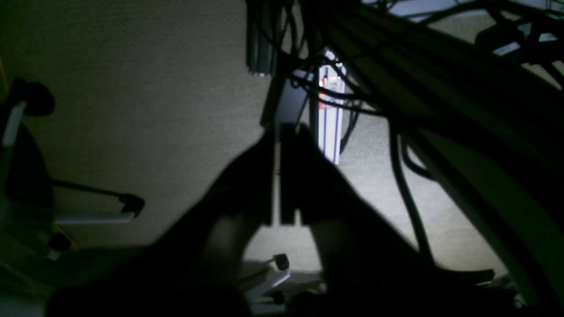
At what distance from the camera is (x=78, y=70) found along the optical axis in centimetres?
60.2

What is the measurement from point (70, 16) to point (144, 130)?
1.002 feet

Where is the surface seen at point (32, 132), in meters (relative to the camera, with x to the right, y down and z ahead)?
(-0.746, -0.083, 0.689)

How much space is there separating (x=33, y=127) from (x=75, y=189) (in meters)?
0.244

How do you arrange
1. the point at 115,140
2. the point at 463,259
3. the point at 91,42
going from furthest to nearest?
the point at 463,259, the point at 115,140, the point at 91,42

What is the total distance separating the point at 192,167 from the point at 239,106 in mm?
277

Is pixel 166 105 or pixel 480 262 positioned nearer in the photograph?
pixel 166 105

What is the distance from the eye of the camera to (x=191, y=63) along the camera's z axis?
0.605 meters

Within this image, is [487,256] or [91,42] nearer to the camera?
[91,42]

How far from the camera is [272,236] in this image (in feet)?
3.434

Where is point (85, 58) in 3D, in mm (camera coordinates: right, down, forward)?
(-501, -256, 587)

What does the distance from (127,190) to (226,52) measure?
0.606 meters

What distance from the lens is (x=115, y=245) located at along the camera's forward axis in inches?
39.73

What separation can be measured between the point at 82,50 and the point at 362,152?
32.38 inches

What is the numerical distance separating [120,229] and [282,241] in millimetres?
666

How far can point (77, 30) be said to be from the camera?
55.6 centimetres

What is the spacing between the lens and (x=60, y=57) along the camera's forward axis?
0.584 meters

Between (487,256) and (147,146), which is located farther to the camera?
(487,256)

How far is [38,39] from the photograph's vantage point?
561mm

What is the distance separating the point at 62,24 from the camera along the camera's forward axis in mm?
551

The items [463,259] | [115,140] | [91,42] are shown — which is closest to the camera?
[91,42]

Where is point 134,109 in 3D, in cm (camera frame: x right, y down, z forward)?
(-42.5, -14.3, 66.5)

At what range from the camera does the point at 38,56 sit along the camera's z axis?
1.901ft
